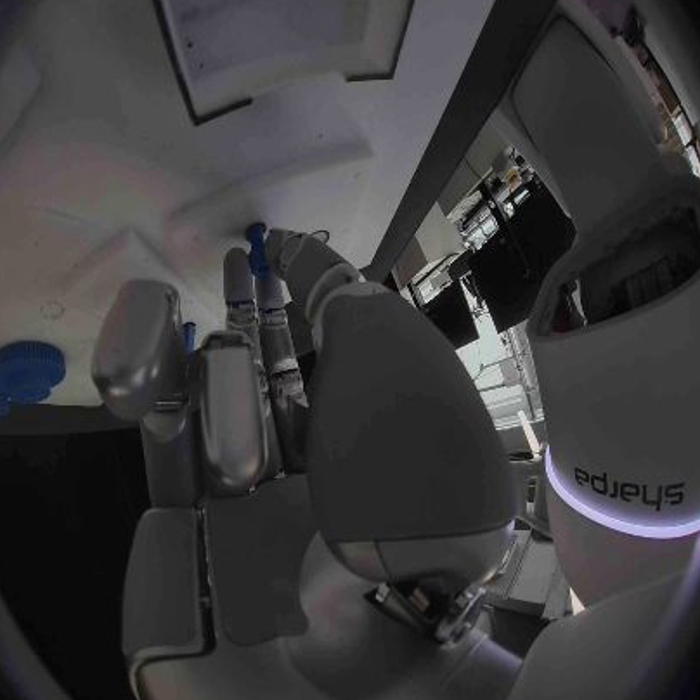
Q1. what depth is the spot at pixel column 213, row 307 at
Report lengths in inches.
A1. 6.4 in

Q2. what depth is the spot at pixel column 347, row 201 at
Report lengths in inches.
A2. 5.4 in

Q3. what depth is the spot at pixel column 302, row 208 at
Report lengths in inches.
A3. 4.7 in

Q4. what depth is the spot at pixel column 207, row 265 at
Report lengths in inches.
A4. 4.6 in

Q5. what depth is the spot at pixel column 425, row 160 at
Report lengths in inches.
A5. 5.9 in

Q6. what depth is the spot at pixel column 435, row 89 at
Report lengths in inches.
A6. 3.5 in

